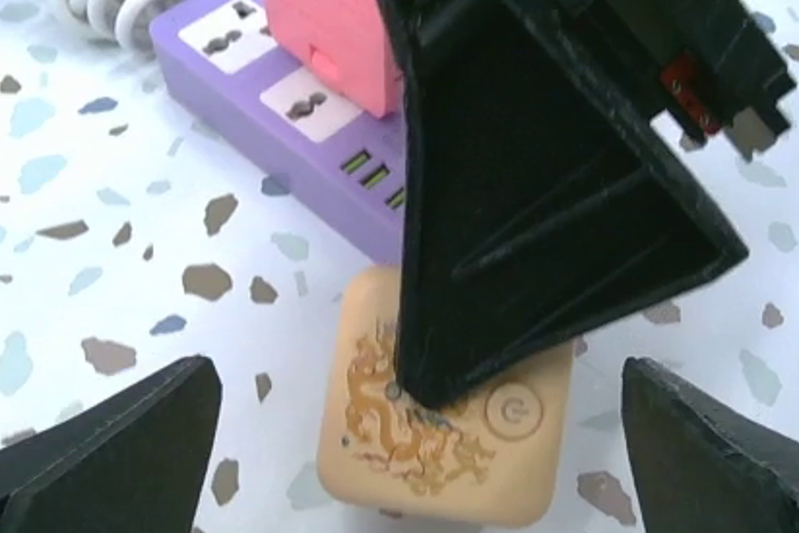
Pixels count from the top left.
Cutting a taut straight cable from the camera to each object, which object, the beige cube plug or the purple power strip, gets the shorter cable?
The beige cube plug

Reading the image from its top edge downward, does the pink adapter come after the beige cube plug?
No

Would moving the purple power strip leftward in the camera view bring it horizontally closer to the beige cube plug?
No

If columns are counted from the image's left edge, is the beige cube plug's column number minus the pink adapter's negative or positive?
Positive

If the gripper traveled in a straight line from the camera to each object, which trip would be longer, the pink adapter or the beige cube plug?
The pink adapter

